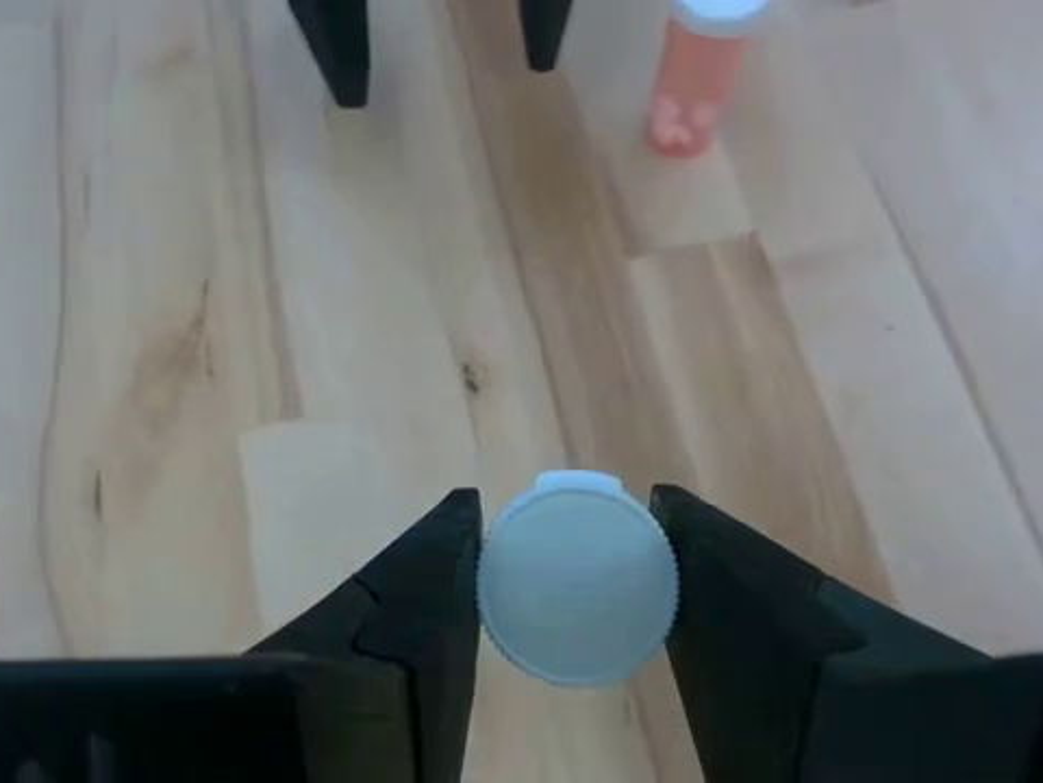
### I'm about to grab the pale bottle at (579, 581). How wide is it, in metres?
The estimated width of the pale bottle at (579, 581) is 0.026 m.

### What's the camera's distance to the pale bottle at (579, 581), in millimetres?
The pale bottle at (579, 581) lies at roughly 91 mm from the camera.

